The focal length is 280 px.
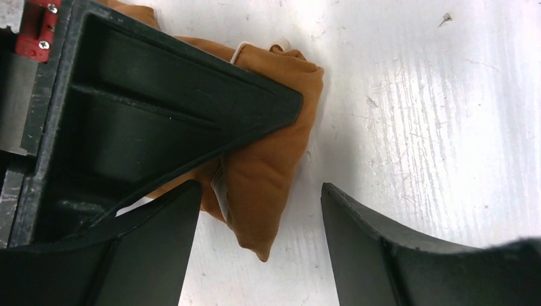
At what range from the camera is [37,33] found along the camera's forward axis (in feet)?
0.244

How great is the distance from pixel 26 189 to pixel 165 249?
4.6 cm

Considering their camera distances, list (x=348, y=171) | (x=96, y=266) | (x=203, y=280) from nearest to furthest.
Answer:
(x=96, y=266) → (x=348, y=171) → (x=203, y=280)

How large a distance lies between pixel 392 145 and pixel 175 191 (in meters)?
0.109

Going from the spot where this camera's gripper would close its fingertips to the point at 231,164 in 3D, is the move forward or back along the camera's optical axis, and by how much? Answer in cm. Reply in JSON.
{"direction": "back", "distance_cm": 2.8}

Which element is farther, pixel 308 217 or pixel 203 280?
pixel 203 280

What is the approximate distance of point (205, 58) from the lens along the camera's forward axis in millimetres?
95

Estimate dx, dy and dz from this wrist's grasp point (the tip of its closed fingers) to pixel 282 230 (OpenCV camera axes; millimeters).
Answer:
(13, 27, 16)

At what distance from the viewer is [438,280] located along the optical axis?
5.0 centimetres

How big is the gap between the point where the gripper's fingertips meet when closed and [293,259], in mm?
53

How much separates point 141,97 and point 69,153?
0.029m

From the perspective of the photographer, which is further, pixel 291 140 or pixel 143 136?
pixel 291 140

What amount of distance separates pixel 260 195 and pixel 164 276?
0.049 m

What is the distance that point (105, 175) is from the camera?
0.095 m

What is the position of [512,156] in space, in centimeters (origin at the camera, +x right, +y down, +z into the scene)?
(11.7, 0.0, 13.1)

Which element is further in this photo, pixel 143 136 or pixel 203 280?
pixel 203 280

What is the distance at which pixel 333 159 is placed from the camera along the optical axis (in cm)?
15.0

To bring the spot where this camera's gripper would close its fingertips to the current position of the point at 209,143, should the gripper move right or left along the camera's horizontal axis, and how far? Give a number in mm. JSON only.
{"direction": "left", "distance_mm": 18}

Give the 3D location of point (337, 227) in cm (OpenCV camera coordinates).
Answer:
(2.8, 2.9, 11.2)

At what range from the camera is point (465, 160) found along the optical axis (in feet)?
0.445

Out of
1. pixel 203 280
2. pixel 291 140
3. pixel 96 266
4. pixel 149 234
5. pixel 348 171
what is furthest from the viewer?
pixel 203 280

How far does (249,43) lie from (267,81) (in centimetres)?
5.1

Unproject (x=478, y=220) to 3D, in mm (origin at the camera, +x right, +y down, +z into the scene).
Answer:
(107, 33, 140)

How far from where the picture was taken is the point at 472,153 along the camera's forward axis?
13.4 centimetres

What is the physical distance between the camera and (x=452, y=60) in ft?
0.422

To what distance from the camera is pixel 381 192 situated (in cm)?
14.8

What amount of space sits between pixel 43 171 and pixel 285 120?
84mm
